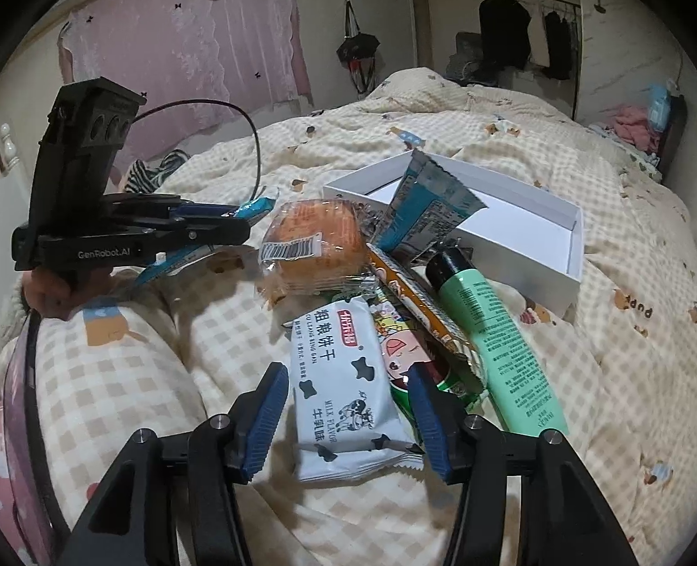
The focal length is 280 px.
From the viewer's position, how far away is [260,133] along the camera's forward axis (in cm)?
56.9

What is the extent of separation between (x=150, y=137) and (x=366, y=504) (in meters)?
1.675

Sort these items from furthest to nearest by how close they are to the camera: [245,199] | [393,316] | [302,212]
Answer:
[245,199] → [302,212] → [393,316]

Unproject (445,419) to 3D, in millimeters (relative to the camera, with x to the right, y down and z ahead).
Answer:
(32, 44, 79)

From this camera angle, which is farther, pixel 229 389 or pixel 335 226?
pixel 335 226

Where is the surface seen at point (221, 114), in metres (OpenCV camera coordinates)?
(-0.726, -0.984, 1.263)

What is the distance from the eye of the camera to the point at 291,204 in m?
0.187

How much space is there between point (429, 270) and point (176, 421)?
0.165 meters

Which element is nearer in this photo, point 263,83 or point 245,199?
point 245,199

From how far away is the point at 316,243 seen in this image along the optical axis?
0.507ft

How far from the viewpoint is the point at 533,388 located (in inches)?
4.82

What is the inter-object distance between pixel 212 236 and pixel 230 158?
45.8 centimetres

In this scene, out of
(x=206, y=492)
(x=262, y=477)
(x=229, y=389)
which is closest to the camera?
(x=206, y=492)

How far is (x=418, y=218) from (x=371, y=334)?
0.225ft

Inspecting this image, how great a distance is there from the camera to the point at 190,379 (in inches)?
5.16

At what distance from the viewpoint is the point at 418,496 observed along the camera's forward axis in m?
0.093

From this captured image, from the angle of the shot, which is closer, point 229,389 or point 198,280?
point 229,389

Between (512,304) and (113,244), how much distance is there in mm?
248

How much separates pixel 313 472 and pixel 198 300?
0.131m

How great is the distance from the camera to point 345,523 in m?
0.086

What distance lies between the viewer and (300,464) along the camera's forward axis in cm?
9.7

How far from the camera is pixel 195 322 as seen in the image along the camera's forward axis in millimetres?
153

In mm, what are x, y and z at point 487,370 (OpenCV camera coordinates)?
(73, 45, 126)
